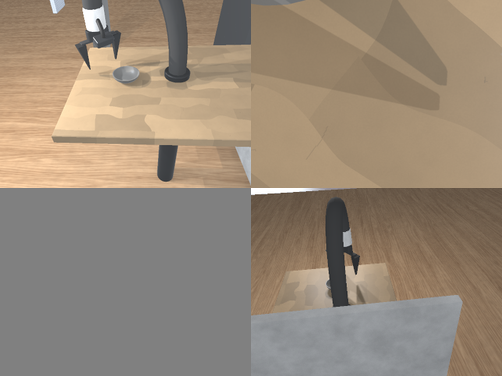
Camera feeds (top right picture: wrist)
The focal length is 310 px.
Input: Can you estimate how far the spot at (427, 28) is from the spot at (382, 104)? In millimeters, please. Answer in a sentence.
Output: A straight line from the spot at (382, 104) to the spot at (427, 28) would be 42 mm long.
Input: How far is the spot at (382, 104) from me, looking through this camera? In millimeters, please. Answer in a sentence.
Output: From the viewpoint of this photo, the spot at (382, 104) is 152 mm away.
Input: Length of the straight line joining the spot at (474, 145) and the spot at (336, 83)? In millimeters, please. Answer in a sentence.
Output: The estimated distance from the spot at (336, 83) to the spot at (474, 145) is 75 mm.
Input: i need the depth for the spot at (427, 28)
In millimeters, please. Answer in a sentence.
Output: The estimated depth of the spot at (427, 28) from the camera is 138 mm.
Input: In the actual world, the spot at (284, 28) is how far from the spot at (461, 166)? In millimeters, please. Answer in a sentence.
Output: Measured in 3D, the distance from the spot at (284, 28) to the spot at (461, 166) is 109 mm.
